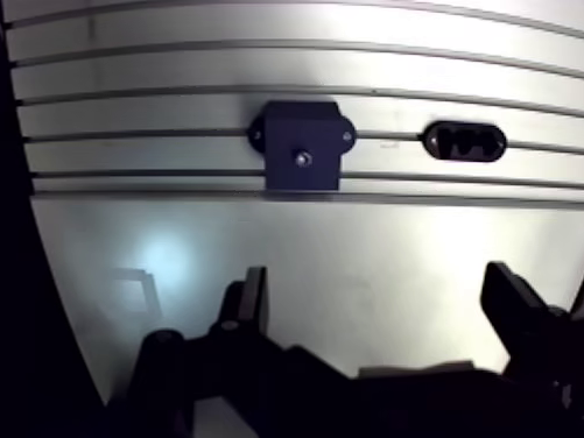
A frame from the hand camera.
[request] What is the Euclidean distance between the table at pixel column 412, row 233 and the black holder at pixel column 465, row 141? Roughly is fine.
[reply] About 14 centimeters apart.
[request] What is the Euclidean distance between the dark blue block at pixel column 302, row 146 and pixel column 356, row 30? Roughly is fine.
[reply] About 14 centimeters apart.
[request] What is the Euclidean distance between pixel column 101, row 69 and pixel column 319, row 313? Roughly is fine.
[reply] About 42 centimeters apart.
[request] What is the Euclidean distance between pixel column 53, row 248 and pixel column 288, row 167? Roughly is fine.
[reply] About 36 centimeters apart.
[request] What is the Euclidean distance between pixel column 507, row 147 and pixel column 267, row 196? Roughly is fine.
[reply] About 30 centimeters apart.
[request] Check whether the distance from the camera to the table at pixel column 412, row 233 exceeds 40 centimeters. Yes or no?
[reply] yes
